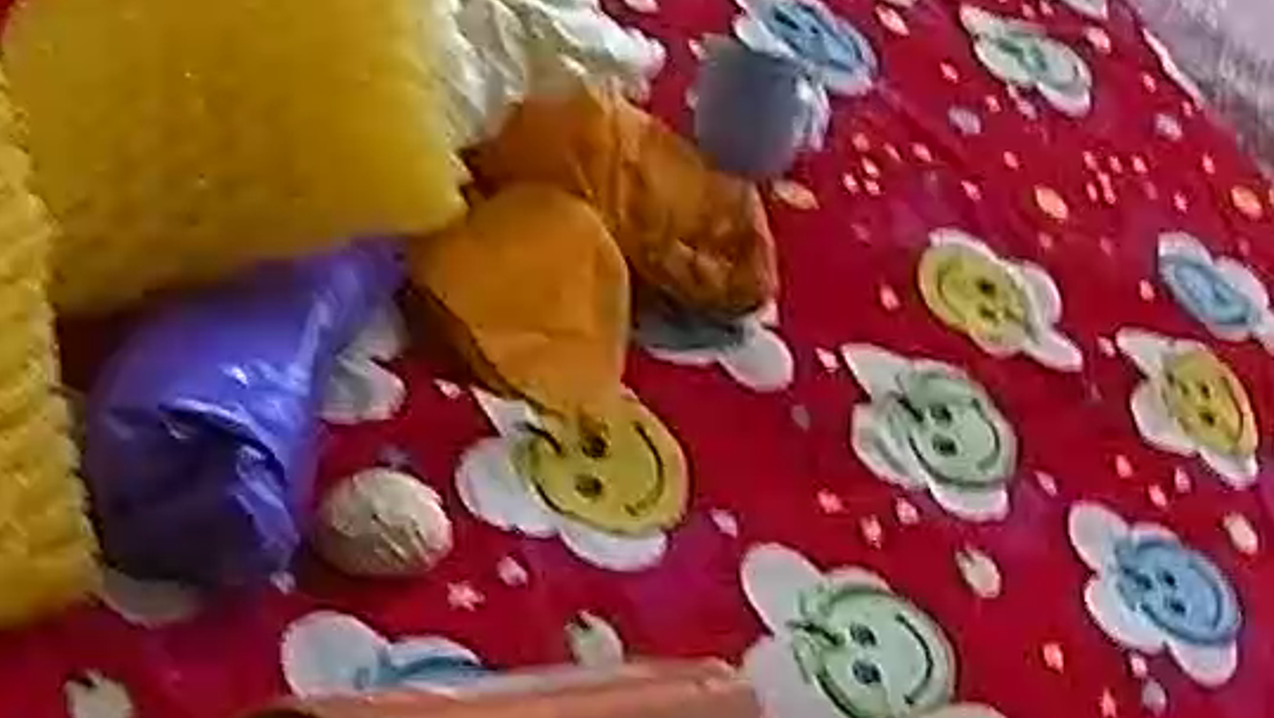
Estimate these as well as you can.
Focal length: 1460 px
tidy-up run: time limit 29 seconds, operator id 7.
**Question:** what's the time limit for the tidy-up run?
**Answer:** 29 seconds

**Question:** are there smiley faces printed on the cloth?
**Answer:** yes, there are

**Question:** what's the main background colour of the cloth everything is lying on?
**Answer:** red

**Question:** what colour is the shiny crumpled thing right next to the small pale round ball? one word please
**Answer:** purple

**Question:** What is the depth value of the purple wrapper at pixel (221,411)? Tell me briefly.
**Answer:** Its depth is about 0.177m.

